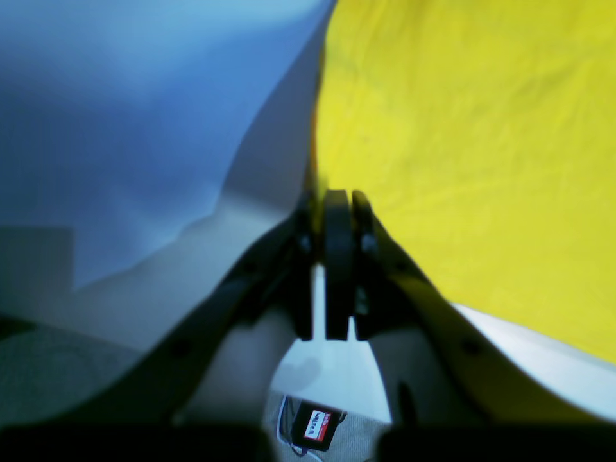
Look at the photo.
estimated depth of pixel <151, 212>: 154 millimeters
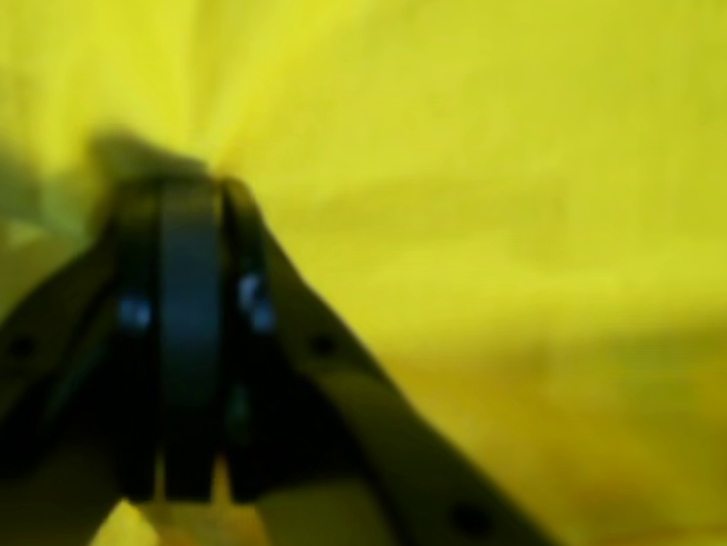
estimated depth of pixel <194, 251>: 97 millimeters
